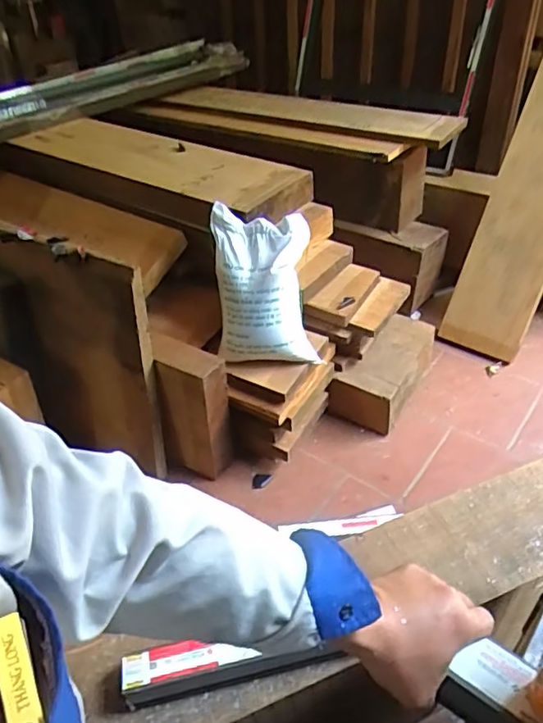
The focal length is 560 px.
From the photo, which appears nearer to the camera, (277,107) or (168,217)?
(168,217)

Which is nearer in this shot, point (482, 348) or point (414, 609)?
point (414, 609)

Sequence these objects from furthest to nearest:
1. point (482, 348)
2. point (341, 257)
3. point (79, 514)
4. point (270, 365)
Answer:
point (482, 348), point (341, 257), point (270, 365), point (79, 514)

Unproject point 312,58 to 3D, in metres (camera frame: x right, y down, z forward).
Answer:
(0.185, -1.382, 2.563)

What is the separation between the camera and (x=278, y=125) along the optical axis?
228.6cm

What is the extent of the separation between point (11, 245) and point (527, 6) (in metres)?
2.25

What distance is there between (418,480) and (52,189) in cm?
186.9

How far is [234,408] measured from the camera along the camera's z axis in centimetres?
182.6

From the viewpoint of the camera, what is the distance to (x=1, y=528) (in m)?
0.27

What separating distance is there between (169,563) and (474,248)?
214.6 cm

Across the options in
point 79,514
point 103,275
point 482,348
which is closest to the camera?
point 79,514

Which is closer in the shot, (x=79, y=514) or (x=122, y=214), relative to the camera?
(x=79, y=514)

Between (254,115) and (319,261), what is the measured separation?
38.03 inches

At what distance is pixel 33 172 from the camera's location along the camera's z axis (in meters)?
2.38

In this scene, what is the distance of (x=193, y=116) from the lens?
2676mm

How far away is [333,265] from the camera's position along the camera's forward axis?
1896mm

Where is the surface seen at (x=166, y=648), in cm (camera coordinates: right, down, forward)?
(-16.2, 44.2, 86.4)

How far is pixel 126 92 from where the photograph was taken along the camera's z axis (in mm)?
2487

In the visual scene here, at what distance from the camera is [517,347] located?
2.24 meters

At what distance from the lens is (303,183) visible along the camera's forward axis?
1.96 m

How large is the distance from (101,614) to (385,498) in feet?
4.95

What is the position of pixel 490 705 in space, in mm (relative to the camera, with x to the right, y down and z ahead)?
(188, 295, 483)

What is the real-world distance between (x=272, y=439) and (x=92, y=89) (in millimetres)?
1759
